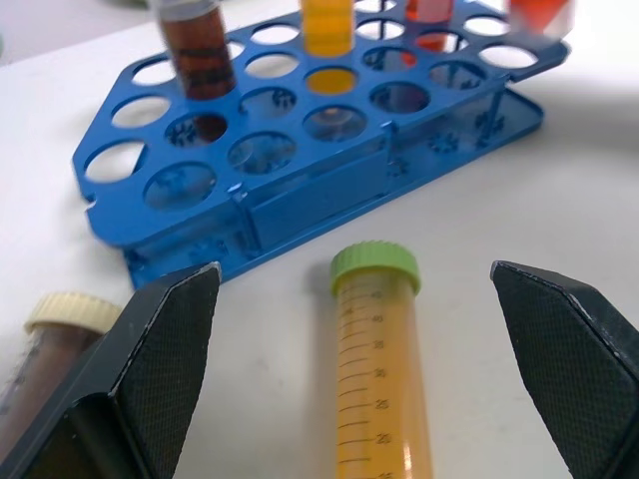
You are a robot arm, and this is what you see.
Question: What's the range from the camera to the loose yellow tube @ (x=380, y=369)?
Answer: 12.3 centimeters

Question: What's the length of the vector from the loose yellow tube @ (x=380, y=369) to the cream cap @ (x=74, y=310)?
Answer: 10.8 centimeters

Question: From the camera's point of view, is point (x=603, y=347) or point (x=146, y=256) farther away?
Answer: point (x=146, y=256)

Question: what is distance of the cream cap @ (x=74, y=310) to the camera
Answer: 13.9 centimeters

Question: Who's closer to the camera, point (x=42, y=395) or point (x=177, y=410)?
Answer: point (x=177, y=410)

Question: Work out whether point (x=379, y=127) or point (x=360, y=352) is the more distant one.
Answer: point (x=379, y=127)

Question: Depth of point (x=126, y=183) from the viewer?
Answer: 16.1 centimeters

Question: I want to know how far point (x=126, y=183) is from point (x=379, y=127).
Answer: 10.9 centimeters

